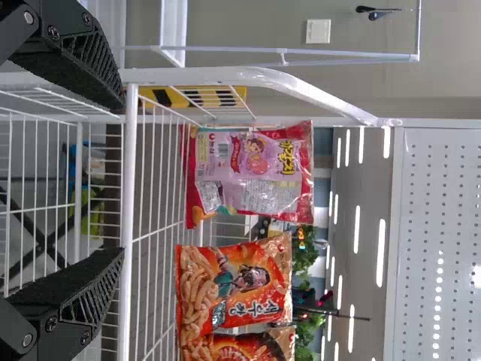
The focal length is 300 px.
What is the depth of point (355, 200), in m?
5.123
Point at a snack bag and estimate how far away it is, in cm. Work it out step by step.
Location: (233, 286)
Endpoints: (176, 295), (291, 282)
Apparent size = √((291 − 176)² + (295 − 282)²) = 116 px
Actual size ≈ 19.6 cm
Distance from the camera = focal length × actual size ÷ apparent size = 300 × 19.6 ÷ 116 = 50.7 cm
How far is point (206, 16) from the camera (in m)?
1.598
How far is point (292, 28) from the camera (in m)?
1.484
